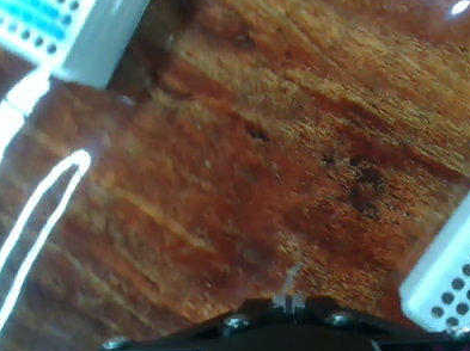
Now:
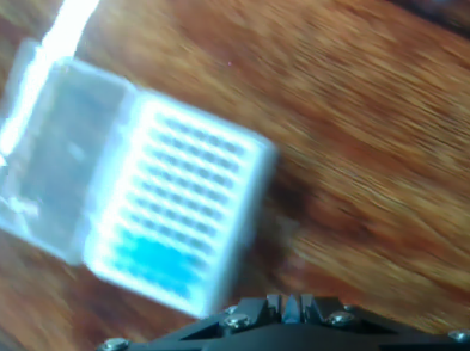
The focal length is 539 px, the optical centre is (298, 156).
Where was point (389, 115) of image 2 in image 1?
out of view
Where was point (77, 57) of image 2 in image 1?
out of view
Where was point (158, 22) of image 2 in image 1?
out of view
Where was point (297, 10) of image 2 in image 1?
out of view
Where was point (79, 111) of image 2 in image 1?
out of view
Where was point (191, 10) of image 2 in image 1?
out of view
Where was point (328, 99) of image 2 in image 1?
out of view
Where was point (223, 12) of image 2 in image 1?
out of view
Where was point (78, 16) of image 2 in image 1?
out of view
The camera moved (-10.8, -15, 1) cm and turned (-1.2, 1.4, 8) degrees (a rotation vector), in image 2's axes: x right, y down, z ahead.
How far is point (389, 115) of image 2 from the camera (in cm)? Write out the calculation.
Match in image 1: out of view, so can't triangulate
Estimated depth ≈ 38.5 cm
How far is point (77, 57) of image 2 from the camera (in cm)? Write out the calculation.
Match in image 1: out of view, so can't triangulate
Estimated depth ≈ 40.1 cm
